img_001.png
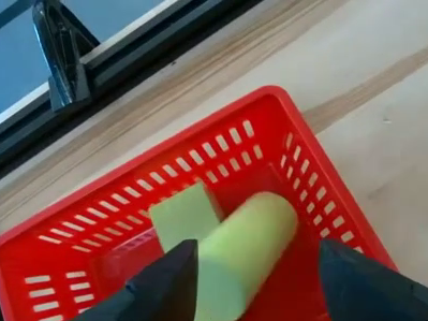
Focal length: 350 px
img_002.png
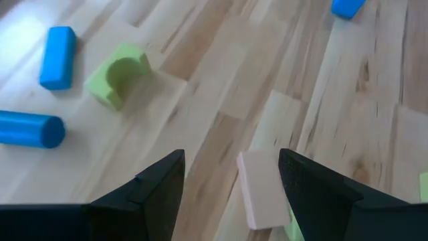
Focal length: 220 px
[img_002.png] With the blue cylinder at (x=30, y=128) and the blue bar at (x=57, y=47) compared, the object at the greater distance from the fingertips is the blue bar.
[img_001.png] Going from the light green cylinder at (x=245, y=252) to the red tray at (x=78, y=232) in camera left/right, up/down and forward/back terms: 8.5 cm to the left, 0.5 cm up and 3.3 cm forward.
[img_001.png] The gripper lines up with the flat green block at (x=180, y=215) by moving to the left.
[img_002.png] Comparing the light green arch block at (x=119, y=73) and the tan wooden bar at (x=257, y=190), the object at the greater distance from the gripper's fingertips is the light green arch block.
